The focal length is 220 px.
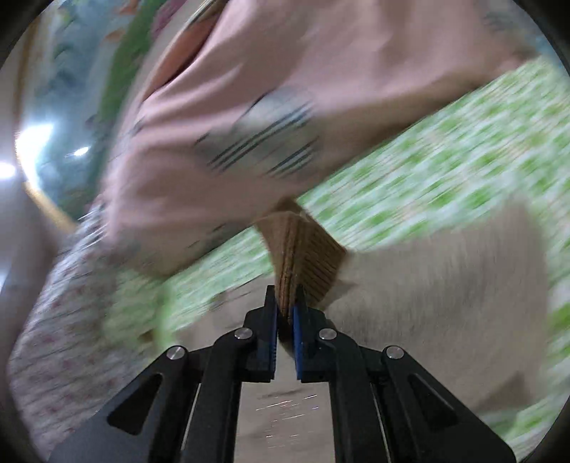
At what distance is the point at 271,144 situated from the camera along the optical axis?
0.372 metres

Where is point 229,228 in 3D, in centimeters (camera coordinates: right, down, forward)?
(-12.4, -1.7, 48.6)

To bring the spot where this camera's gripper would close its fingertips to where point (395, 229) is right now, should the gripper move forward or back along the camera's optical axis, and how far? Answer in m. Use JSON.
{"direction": "forward", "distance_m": 0.099}

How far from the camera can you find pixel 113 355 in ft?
1.815

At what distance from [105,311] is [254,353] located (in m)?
0.902

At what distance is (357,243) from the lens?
10.41 inches

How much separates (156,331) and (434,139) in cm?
95.0

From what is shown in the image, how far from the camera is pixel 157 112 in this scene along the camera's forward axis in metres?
0.346

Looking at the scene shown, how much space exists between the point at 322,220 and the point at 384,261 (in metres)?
0.131

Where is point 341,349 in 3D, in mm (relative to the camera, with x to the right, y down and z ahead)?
(19, 38, 65)

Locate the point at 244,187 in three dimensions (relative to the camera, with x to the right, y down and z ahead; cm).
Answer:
(-8.2, -9.8, 43.6)

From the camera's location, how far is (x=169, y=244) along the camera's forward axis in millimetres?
550

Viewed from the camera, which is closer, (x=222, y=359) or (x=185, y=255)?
(x=222, y=359)

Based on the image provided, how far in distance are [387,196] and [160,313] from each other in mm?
821

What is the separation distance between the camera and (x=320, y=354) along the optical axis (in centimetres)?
6.9

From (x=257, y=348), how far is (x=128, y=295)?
871 millimetres

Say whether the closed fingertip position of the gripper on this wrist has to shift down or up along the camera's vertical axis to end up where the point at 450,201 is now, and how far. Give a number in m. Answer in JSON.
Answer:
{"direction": "up", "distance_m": 0.074}

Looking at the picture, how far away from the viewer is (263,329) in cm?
8.3

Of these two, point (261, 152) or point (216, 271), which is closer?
point (261, 152)

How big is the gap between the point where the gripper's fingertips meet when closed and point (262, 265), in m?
0.272

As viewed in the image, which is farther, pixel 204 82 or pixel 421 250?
pixel 204 82

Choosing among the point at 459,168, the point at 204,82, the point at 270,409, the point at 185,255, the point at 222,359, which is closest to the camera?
the point at 222,359

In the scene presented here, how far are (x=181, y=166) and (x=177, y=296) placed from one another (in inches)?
16.68

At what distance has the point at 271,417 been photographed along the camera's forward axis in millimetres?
221

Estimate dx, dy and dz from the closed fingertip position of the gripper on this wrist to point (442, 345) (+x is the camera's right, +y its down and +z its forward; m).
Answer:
(0.133, 0.056, 0.002)

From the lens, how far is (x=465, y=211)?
0.540 ft

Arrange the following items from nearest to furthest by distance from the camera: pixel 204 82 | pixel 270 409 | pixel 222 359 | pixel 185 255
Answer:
pixel 222 359, pixel 270 409, pixel 204 82, pixel 185 255
